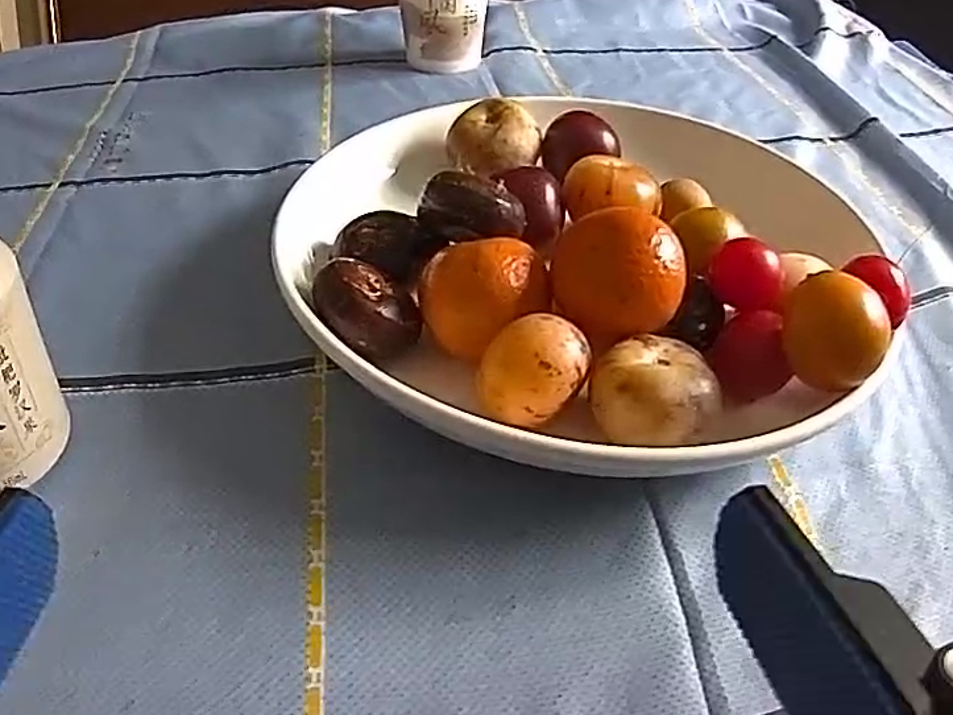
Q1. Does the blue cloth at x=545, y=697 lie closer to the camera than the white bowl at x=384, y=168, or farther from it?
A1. Closer.

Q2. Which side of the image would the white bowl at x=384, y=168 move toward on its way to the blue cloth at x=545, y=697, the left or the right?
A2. Right.

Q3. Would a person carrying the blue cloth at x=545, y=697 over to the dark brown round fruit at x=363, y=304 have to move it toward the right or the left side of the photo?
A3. Left.

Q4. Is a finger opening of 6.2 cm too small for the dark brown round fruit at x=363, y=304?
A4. No.

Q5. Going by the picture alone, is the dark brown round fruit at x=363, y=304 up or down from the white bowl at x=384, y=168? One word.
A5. Down.

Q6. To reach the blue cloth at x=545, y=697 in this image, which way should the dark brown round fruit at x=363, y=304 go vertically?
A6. Down.

